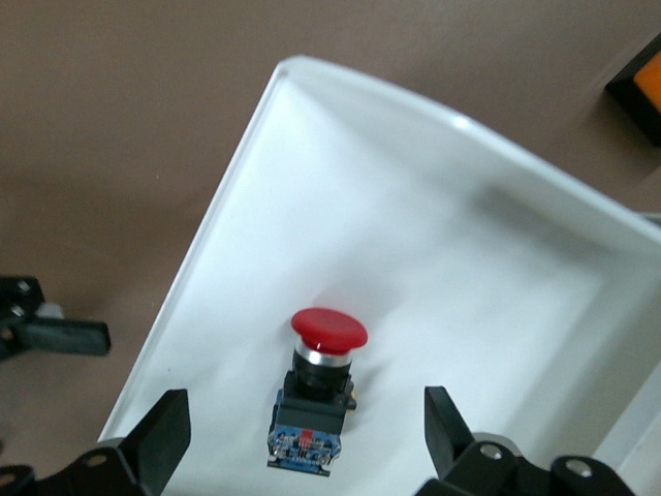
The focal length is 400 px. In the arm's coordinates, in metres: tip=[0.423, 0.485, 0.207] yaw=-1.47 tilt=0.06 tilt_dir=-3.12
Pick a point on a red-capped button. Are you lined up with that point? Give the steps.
Red-capped button: pixel (328, 331)
Where the gripper would land: (310, 356)
Gap right in the image ≈ 0.009 m
Gap up in the image ≈ 0.014 m
Image right, in the arm's axes = (cos(yaw), sin(yaw)) = (cos(-1.47), sin(-1.47)) = (0.101, -0.995)
Image up, in the arm's axes = (-sin(yaw), cos(yaw)) = (0.995, 0.101)
Move = gap right · image right + gap up · image up = 0.009 · (0.101, -0.995) + 0.014 · (0.995, 0.101) = (0.015, -0.008) m
Goal = tip + move = (0.423, 0.485) + (0.015, -0.008) = (0.438, 0.477) m
Length of the move = √(0.015² + (-0.008)²) = 0.017 m
Lined up (within 0.02 m)? 0.017 < 0.02, so yes
